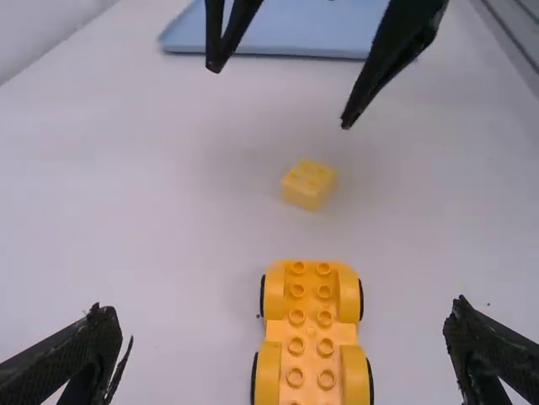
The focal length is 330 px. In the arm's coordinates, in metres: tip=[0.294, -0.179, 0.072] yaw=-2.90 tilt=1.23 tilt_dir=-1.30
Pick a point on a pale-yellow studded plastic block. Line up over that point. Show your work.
Pale-yellow studded plastic block: at (312, 362)
Where the gripper would land: (294, 403)
Error right in the picture ≈ 0.010 m
Error up in the picture ≈ 0.019 m
Picture right, in the arm's axes = (cos(yaw), sin(yaw)) = (cos(-2.90), sin(-2.90)) = (-0.971, -0.239)
Picture up, in the arm's axes = (-sin(yaw), cos(yaw)) = (0.239, -0.971)
Move = error right × picture right + error up × picture up = 0.010 × (-0.971, -0.239) + 0.019 × (0.239, -0.971) = (-0.005, -0.021) m
Goal = tip + move = (0.294, -0.179) + (-0.005, -0.021) = (0.289, -0.200) m
Distance to move = √((-0.005)² + (-0.021)²) = 0.022 m
Lined up before moving (within 0.02 m)? 0.022 ≥ 0.02, so no
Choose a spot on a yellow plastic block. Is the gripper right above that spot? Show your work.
Yellow plastic block: at (309, 181)
Where the gripper would land: (294, 403)
Error right in the picture ≈ 0.018 m
Error up in the picture ≈ 0.154 m
Picture right, in the arm's axes = (cos(yaw), sin(yaw)) = (cos(-2.90), sin(-2.90)) = (-0.971, -0.239)
Picture up, in the arm's axes = (-sin(yaw), cos(yaw)) = (0.239, -0.971)
Move = error right × picture right + error up × picture up = 0.018 × (-0.971, -0.239) + 0.154 × (0.239, -0.971) = (0.019, -0.154) m
Goal = tip + move = (0.294, -0.179) + (0.019, -0.154) = (0.313, -0.333) m
Distance to move = √(0.019² + (-0.154)²) = 0.155 m
Lined up (within 0.02 m)? 0.155 ≥ 0.02, so no
